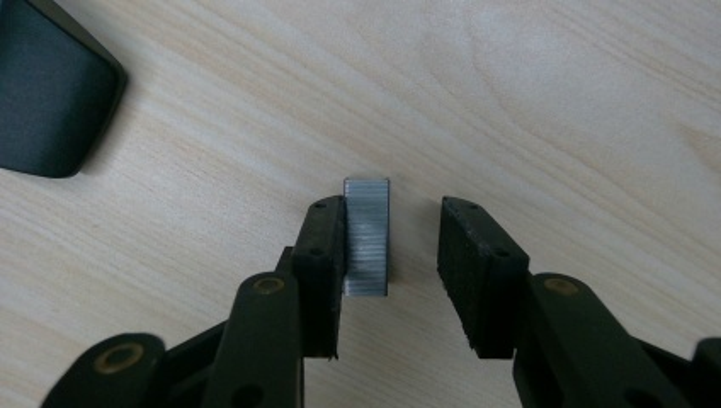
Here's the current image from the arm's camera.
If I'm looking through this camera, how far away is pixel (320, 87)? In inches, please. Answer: 4.3
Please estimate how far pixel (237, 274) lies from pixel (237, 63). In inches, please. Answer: 2.6
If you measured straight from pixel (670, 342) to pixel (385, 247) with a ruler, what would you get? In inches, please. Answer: 4.1
